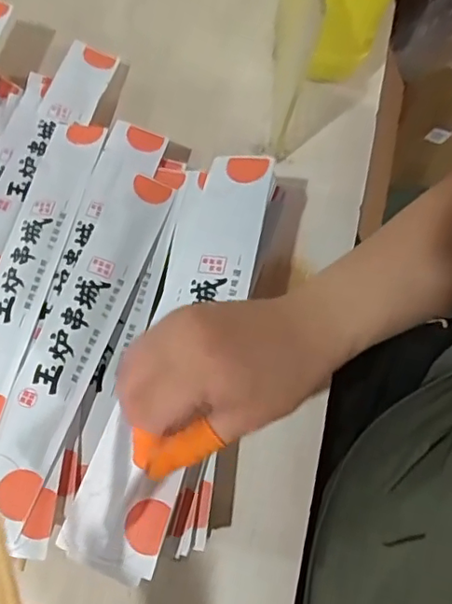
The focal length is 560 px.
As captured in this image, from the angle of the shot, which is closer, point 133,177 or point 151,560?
point 151,560

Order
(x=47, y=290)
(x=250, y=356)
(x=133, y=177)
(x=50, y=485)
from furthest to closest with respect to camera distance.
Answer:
1. (x=133, y=177)
2. (x=47, y=290)
3. (x=50, y=485)
4. (x=250, y=356)

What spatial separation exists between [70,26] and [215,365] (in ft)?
1.460

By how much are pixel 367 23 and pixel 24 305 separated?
0.356 metres

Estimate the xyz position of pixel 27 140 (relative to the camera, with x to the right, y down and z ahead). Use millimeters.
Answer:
(-169, -135, 465)

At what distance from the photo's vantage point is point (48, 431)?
34.7cm

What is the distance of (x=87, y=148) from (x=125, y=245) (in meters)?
0.099

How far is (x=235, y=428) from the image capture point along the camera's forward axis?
29.4 centimetres

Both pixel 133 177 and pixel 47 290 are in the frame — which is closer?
pixel 47 290

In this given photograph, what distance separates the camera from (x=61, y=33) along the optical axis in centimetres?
57.2

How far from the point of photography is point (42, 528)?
32.6 centimetres

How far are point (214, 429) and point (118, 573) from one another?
0.102 metres

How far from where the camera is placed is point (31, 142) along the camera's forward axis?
464 mm

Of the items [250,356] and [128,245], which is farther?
[128,245]

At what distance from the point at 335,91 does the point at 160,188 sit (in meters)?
0.215

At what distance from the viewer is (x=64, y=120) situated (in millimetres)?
476

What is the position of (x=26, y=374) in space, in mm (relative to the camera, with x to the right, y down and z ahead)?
(-134, 49, 358)

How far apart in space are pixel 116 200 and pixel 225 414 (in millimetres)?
221

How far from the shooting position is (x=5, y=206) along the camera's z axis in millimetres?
427

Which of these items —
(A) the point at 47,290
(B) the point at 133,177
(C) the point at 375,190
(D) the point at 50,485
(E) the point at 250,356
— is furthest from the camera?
(C) the point at 375,190

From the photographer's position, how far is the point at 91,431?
1.221 feet

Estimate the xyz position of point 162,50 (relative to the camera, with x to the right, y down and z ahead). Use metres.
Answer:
(-0.065, -0.244, 0.564)

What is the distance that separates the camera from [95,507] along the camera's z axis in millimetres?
321
